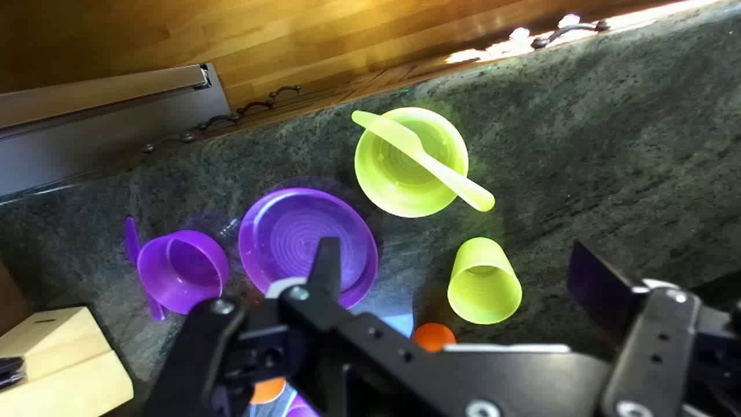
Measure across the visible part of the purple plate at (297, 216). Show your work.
Actual size ≈ 18.4 cm
Opposite edges: (239, 232), (377, 257)
Size in pixels = √((377 − 239)² + (257 − 232)²) = 140 px
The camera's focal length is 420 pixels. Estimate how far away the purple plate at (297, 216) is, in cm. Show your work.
Depth = focal length × actual size / size in pixels = 420 × 18.4 / 140 = 55.2 cm
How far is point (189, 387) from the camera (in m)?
0.08
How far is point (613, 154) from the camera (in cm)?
45.4
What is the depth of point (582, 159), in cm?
46.1
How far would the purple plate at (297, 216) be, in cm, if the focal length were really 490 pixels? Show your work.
Depth = focal length × actual size / size in pixels = 490 × 18.4 / 140 = 64.4 cm
